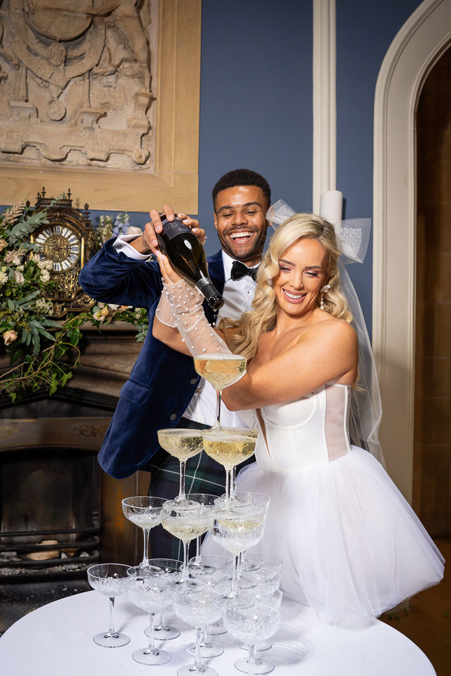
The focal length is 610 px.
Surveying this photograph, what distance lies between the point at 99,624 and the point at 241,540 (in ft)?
1.28

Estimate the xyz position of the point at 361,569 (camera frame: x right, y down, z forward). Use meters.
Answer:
(0.32, 0.55, 1.44)

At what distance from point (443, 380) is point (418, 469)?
0.75 m

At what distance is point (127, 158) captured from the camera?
3309 mm

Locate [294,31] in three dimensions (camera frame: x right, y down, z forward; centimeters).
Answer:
(39, -175, 348)

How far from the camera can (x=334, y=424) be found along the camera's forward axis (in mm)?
1676

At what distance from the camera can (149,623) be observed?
128cm

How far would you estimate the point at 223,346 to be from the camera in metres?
1.33

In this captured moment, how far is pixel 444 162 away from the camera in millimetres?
5051

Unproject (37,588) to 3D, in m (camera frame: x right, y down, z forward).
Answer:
(-0.96, 1.28, 3.12)

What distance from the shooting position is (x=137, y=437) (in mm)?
1834

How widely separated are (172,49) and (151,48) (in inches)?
4.7

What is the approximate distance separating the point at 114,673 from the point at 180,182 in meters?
2.67

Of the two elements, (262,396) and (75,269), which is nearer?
(262,396)

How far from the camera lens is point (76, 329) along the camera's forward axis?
117 inches

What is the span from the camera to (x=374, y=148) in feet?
11.6

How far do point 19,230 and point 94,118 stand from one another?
31.0 inches

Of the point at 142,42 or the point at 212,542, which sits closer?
the point at 212,542

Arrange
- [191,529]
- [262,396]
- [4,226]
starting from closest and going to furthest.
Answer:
[191,529]
[262,396]
[4,226]

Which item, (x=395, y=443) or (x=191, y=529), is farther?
(x=395, y=443)

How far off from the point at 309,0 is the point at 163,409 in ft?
9.18

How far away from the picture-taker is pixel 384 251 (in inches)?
139

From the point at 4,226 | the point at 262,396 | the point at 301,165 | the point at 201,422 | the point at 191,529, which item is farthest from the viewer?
the point at 301,165
